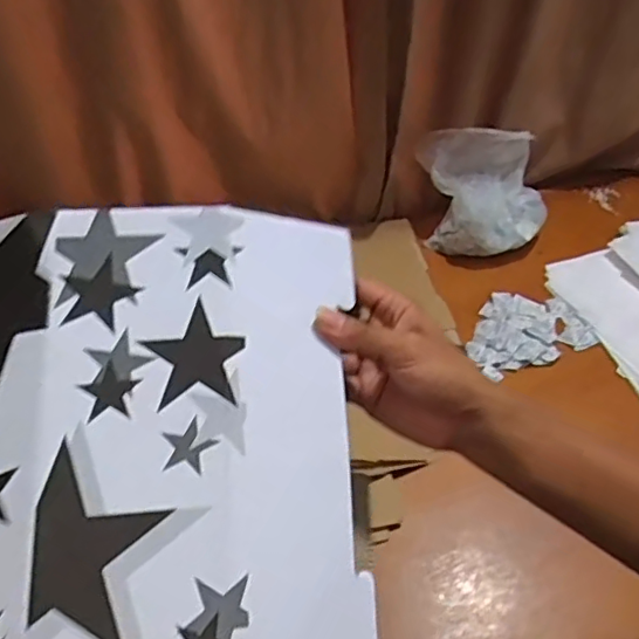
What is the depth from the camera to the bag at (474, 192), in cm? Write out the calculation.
Edge pixels: (416, 155), (530, 154)
Physical size across the line of sight ≈ 18.4 cm
Size in pixels = sqrt((530 - 416)^2 + (155 - 154)^2) = 114 px
Focal length ≈ 660 px
Distance from the camera = focal length * physical size / size in pixels = 660 * 18.4 / 114 = 106.5 cm
